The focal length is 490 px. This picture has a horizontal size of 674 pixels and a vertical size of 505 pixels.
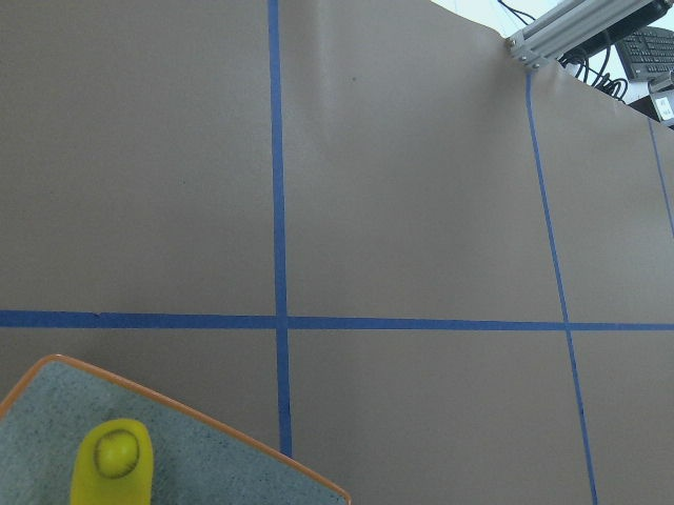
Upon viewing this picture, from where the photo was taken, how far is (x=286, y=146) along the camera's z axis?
429 mm

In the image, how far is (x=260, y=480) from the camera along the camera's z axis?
298 millimetres

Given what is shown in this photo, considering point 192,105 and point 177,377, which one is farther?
point 192,105

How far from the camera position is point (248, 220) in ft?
1.283

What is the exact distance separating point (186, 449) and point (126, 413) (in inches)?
1.60

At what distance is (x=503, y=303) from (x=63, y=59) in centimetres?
47.3

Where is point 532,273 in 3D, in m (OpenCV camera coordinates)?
(0.237, 0.023, 0.593)

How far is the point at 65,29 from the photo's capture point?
34.3 cm

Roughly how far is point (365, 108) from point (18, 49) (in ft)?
0.971

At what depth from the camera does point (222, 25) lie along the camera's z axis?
0.419m

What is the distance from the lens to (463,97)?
595mm

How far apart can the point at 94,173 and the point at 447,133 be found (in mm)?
379

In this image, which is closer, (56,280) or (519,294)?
(56,280)

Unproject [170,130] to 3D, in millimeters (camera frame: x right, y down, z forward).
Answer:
(-126, -94, 370)

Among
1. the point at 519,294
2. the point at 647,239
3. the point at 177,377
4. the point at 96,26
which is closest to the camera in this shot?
the point at 177,377

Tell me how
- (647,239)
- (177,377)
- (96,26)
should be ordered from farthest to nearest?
(647,239) > (96,26) > (177,377)

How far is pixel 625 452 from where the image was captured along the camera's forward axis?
0.619 metres

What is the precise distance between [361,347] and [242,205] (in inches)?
6.24

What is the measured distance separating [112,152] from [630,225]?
2.479ft

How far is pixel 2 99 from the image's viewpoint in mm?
310

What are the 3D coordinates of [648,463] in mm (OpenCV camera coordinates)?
(413, 278, 645)

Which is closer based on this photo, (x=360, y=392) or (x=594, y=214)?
(x=360, y=392)

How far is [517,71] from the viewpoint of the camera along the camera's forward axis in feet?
2.227
